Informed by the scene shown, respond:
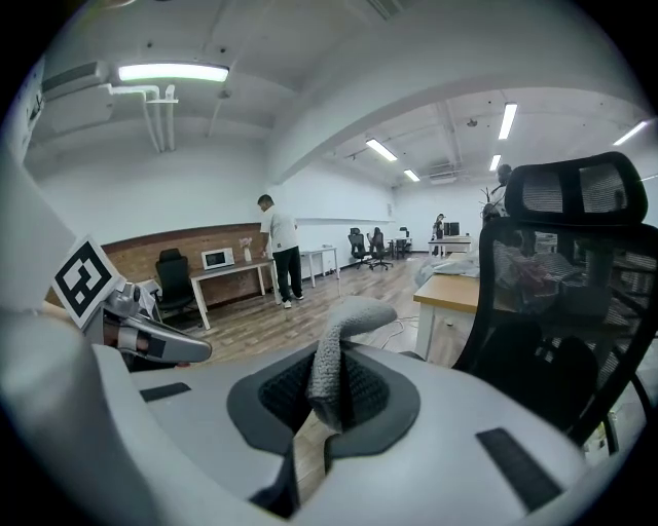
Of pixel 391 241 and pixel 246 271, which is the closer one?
pixel 246 271

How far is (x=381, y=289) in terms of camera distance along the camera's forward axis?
8.607 ft

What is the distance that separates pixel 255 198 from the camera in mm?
2570

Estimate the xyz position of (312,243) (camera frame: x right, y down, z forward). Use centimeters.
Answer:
(-43.7, -49.3, 361.9)

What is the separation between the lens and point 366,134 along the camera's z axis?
2830 mm

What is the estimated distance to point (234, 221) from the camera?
2383mm

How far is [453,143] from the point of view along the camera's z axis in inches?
110.96

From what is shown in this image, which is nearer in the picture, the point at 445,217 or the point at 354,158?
the point at 354,158

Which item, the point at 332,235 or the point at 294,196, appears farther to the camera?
the point at 332,235

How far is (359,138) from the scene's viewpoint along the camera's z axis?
9.380 ft

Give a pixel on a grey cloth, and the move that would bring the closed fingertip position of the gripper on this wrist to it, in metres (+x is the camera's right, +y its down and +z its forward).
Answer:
(328, 361), offset (0.006, 0.001, -0.027)

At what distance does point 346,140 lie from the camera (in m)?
1.527

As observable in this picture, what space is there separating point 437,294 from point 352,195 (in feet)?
14.532

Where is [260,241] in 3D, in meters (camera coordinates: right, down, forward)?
(-1.340, -0.440, 2.811)

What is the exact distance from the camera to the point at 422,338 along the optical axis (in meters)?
0.518

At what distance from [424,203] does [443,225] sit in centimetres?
118.8

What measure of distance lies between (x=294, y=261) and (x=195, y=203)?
1.867 metres

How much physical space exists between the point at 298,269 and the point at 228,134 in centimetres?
279.8
